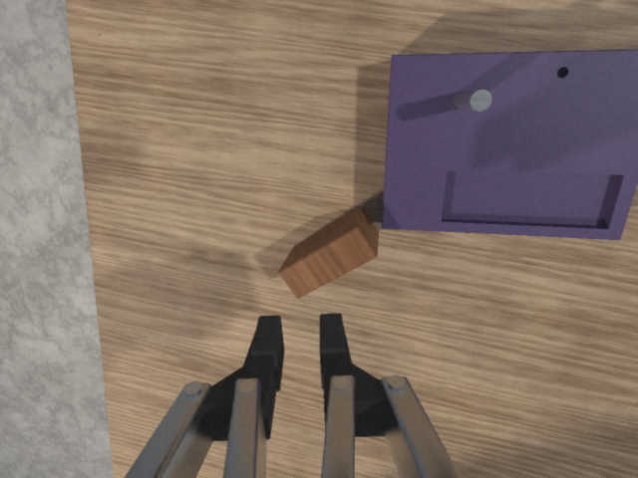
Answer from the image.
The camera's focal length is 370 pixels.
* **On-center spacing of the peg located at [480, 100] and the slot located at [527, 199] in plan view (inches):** 2
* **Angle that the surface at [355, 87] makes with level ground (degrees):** 0
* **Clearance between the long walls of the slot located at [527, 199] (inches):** 1
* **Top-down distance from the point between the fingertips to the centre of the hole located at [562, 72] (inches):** 5
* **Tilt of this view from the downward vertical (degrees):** 23
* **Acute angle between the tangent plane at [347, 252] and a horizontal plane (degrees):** 0
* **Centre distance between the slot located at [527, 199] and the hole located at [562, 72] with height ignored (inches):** 2
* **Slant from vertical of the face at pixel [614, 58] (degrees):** 90
